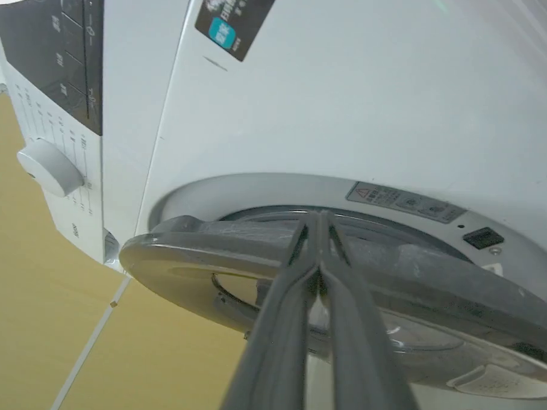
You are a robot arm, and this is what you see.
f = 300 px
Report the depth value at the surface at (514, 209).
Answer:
I'd say 6.2 in.
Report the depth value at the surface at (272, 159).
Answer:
I'd say 7.9 in.
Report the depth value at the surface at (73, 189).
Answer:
I'd say 12.9 in.
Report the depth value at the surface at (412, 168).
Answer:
I'd say 6.4 in.
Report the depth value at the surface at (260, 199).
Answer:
I'd say 9.5 in.
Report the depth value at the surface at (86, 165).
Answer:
I'd say 12.1 in.
